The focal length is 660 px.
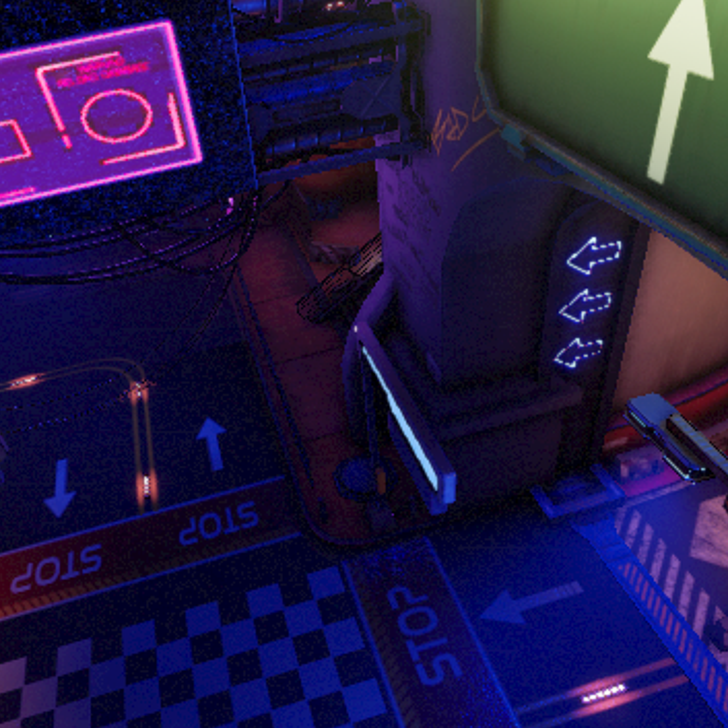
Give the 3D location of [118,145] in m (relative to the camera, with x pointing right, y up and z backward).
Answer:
(-4.42, 3.85, -11.91)

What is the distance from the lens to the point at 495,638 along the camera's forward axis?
16.9 m

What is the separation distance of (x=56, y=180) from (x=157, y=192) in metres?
1.83

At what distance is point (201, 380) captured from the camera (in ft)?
88.0

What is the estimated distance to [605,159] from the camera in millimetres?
7726

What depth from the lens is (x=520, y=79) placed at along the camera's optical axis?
357 inches

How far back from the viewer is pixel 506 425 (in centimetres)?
1848

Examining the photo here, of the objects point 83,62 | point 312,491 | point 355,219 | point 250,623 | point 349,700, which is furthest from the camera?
point 355,219

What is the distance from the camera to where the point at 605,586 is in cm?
1792

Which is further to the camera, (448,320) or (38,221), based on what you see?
(448,320)

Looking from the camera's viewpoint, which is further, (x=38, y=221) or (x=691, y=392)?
(x=691, y=392)

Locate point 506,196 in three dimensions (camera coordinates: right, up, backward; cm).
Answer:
(277, 324, -1369)

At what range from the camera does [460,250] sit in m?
15.1

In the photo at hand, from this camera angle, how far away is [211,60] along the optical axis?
11353 mm

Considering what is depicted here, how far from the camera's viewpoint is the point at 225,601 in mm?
18290

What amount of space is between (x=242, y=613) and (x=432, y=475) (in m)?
8.78

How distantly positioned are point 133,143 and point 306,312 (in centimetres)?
1807

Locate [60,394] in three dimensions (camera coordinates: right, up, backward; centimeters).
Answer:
(-1277, -136, -2685)

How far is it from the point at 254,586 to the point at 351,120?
1270 cm

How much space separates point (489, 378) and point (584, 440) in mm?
4668

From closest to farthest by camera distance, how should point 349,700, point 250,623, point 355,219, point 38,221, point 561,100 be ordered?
point 561,100
point 38,221
point 349,700
point 250,623
point 355,219

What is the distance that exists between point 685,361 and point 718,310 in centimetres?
177

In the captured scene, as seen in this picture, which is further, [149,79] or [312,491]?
[312,491]
